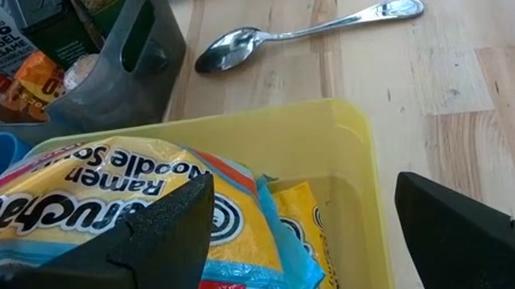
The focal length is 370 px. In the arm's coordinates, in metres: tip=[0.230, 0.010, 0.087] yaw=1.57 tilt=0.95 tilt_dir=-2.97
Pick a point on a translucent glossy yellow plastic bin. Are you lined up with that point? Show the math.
Translucent glossy yellow plastic bin: at (344, 159)
Spot straight below the gripper: (340, 265)
Error right in the image ≈ 0.009 m
Error up in the image ≈ 0.052 m
Image right, in the arm's axes = (cos(yaw), sin(yaw)) = (cos(1.57), sin(1.57)) = (0.001, 1.000)
Image up, in the arm's axes = (-sin(yaw), cos(yaw)) = (-1.000, 0.001)
Move = error right × image right + error up × image up = 0.009 × (0.001, 1.000) + 0.052 × (-1.000, 0.001) = (-0.052, 0.009) m
Target = tip + move = (0.230, 0.010) + (-0.052, 0.009) = (0.178, 0.019) m
Distance to move = √((-0.052)² + 0.009²) = 0.053 m
Lined up (within 0.02 m)? 0.053 ≥ 0.02, so no
